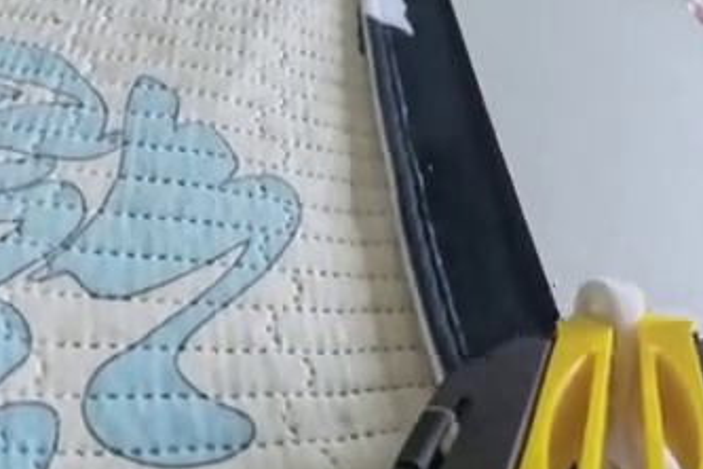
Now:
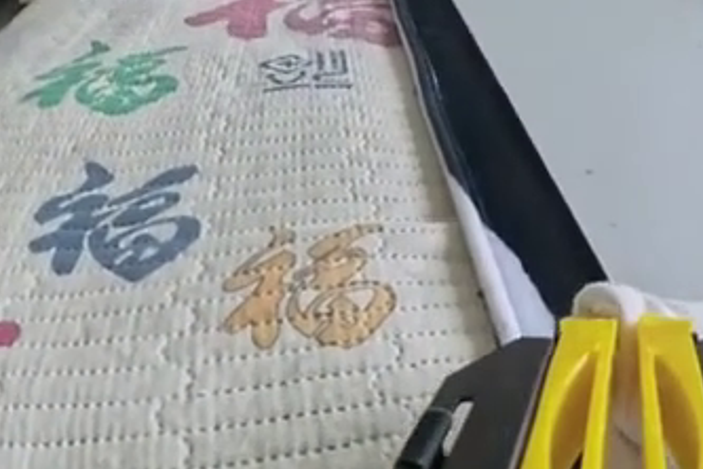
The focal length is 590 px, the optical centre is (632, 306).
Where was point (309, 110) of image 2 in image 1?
out of view
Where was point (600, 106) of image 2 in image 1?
out of view
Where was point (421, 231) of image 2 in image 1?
out of view
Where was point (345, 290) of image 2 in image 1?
out of view
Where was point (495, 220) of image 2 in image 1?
out of view
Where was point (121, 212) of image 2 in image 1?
out of view
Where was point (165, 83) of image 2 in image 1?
out of view
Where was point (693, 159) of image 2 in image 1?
out of view
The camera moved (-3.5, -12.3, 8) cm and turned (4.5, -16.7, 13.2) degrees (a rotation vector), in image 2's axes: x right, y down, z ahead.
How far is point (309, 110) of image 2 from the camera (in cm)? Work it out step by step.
Match in image 1: out of view, so can't triangulate
Depth by eye ≈ 31.4 cm
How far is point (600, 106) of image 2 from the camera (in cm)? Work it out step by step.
Match in image 1: out of view, so can't triangulate
Depth by eye ≈ 42.3 cm
